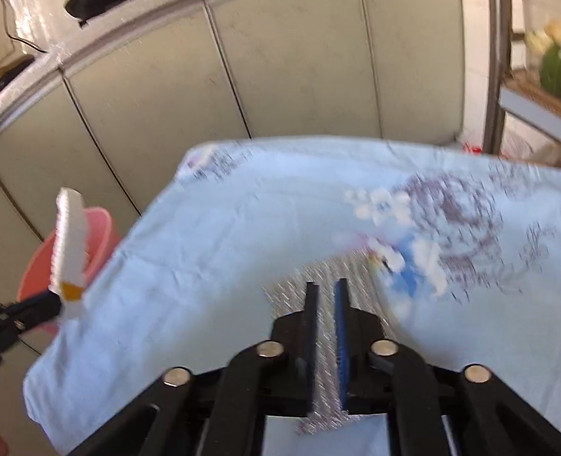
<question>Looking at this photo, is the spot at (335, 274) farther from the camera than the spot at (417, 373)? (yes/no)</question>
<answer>Yes.</answer>
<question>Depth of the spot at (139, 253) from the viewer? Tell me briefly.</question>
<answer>Roughly 13.2 inches from the viewpoint.</answer>
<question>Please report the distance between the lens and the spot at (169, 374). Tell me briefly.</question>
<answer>Roughly 2.8 inches from the viewpoint.</answer>
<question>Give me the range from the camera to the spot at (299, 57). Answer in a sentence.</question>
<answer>It's about 27.4 inches away.</answer>
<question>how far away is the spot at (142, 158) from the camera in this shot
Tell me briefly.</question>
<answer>29.9 inches or so.</answer>
